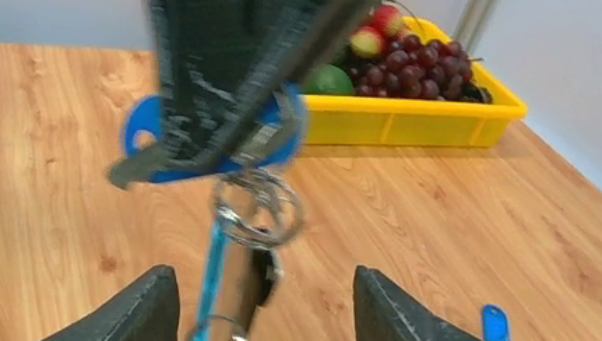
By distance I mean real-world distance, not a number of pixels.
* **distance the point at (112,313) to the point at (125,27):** 69.6 cm.
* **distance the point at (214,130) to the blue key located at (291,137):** 1.7 cm.
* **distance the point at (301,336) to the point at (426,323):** 33.5 cm.
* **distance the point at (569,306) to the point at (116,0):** 59.7 cm.
